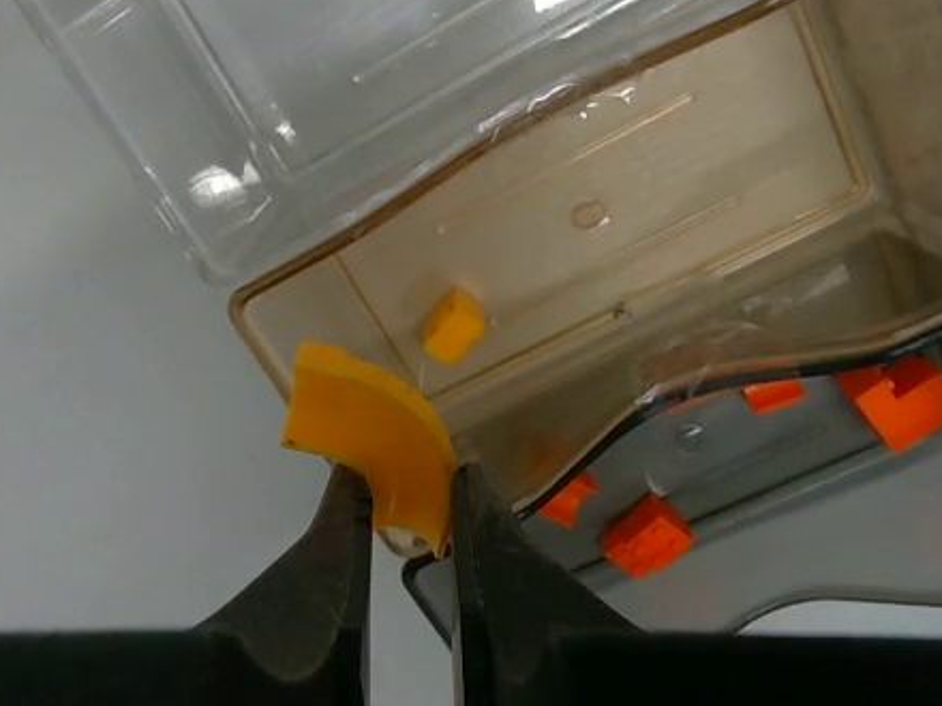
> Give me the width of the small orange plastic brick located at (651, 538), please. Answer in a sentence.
For the small orange plastic brick located at (651, 538), the width is 0.026 m.
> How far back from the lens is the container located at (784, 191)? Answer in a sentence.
Looking through the camera, the container located at (784, 191) is about 0.233 m away.
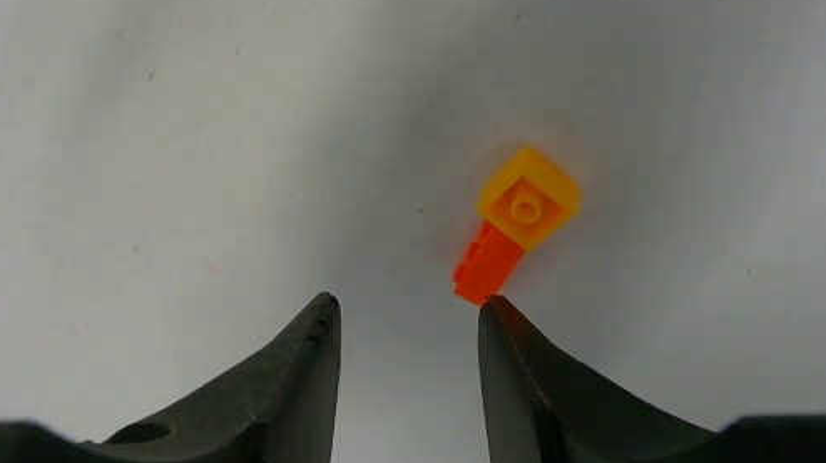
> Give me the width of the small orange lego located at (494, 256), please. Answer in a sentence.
For the small orange lego located at (494, 256), the width is 0.012 m.
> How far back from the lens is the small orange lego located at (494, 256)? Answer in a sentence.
Looking through the camera, the small orange lego located at (494, 256) is about 0.154 m away.
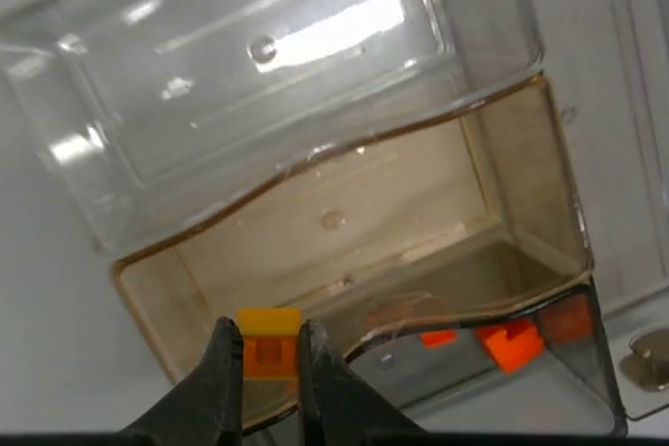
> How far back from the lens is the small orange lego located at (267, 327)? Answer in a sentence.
Looking through the camera, the small orange lego located at (267, 327) is about 0.132 m away.
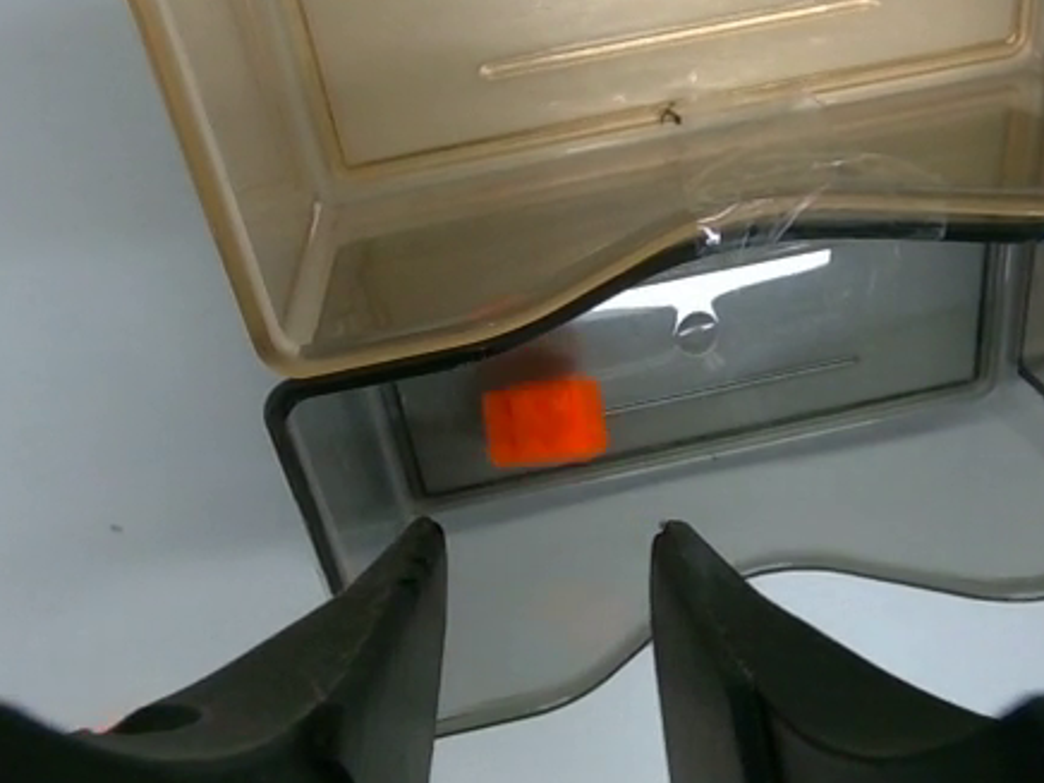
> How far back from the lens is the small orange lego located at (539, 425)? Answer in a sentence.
Looking through the camera, the small orange lego located at (539, 425) is about 0.211 m away.
